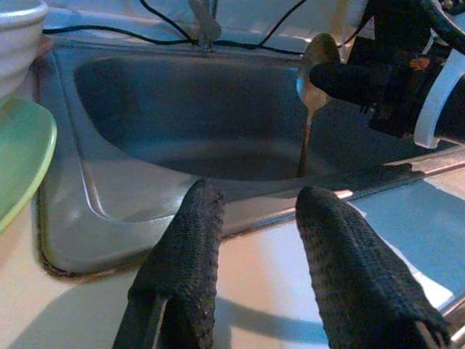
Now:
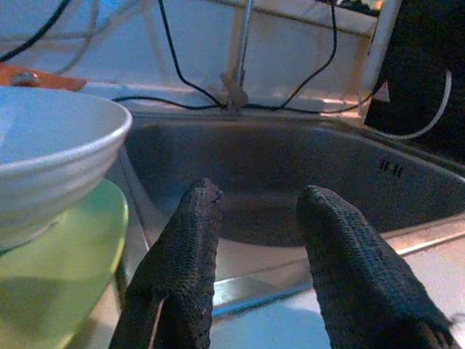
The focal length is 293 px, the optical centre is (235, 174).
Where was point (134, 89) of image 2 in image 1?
[88, 16]
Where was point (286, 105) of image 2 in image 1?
[264, 44]
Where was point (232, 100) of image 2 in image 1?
[203, 34]
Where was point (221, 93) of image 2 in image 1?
[191, 26]
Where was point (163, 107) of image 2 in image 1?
[125, 40]
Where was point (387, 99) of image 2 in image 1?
[373, 37]
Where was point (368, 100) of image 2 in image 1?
[352, 40]
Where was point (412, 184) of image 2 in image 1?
hidden
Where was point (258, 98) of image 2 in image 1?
[233, 34]
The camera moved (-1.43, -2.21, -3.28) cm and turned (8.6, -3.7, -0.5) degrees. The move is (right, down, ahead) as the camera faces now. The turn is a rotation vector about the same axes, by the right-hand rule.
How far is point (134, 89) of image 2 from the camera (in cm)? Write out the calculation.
Match in image 1: (88, 16)
Lens distortion: small
Without the rotation = (88, 16) rotated by (-8.6, 3.7, 0.5) degrees = (121, 71)
Disparity in y = 71 − 89 = -18 px
Pixels from centre = 71 − 174 = -103 px
Depth = (focal length × move down − pixels from centre × move ahead) ÷ disparity = (293 × (-2.21) − (-103) × (-3.28)) ÷ (-18) = (-647.53 − 337.84) ÷ (-18) = -985.37 ÷ (-18) = 54.7 cm
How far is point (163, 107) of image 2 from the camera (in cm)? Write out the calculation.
Match in image 1: (125, 40)
Lens distortion: small
Without the rotation = (125, 40) rotated by (-8.6, 3.7, 0.5) degrees = (152, 91)
Disparity in y = 91 − 107 = -16 px
Pixels from centre = 91 − 174 = -83 px
Depth = (focal length × move down − pixels from centre × move ahead) ÷ disparity = (293 × (-2.21) − (-83) × (-3.28)) ÷ (-16) = (-647.53 − 272.24) ÷ (-16) = -919.77 ÷ (-16) = 57.5 cm
